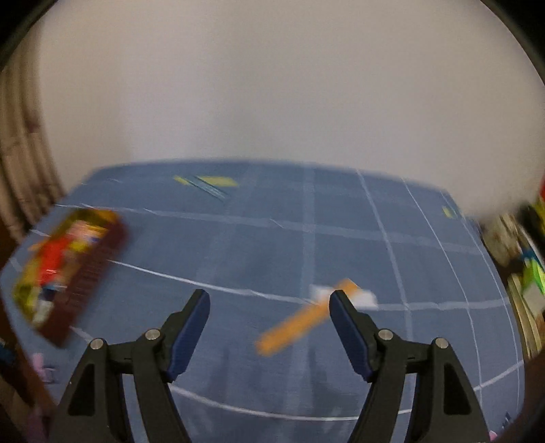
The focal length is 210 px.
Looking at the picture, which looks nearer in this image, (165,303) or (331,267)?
(165,303)

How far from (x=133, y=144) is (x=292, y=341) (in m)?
0.675

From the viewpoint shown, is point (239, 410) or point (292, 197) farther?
point (292, 197)

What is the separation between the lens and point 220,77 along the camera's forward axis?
1.205 feet

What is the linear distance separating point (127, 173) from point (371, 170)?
669mm

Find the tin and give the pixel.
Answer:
[68, 265]

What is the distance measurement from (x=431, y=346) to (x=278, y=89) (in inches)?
19.00

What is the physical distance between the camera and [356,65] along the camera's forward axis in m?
0.299

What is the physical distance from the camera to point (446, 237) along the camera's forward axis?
29.4cm

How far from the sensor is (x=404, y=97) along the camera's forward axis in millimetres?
314

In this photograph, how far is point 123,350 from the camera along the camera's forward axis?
61 millimetres

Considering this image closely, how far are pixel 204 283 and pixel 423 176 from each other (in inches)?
21.93

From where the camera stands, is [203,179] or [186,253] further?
[203,179]

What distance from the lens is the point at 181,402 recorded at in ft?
0.437

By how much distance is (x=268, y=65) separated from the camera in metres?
0.338

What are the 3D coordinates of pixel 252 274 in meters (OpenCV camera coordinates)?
(-0.020, 0.046, 0.250)

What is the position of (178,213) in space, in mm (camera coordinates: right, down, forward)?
(-159, -40, 345)

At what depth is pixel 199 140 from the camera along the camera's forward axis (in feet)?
1.588
